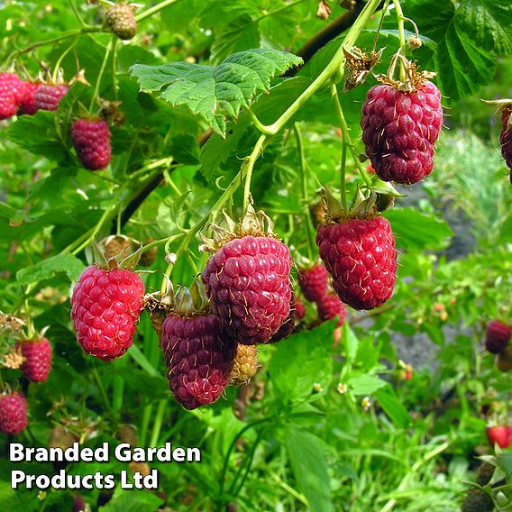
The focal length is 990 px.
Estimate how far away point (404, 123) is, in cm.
22.6
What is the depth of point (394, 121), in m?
0.226
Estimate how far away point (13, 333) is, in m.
0.342
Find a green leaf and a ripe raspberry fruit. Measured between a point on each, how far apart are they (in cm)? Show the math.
Green leaf: pixel (215, 82), depth ~ 23.7 cm
Ripe raspberry fruit: pixel (248, 278), depth ~ 22.7 cm
Gap in the image plane ~ 4.7 cm
Depth gap = 23.7 - 22.7 = 1.0 cm
Straight-line distance = sqrt(gap in the image plane**2 + depth gap**2) = sqrt(4.7**2 + 1.0**2) = 4.8 cm
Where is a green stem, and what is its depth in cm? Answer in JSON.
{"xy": [218, 204], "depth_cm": 23.4}
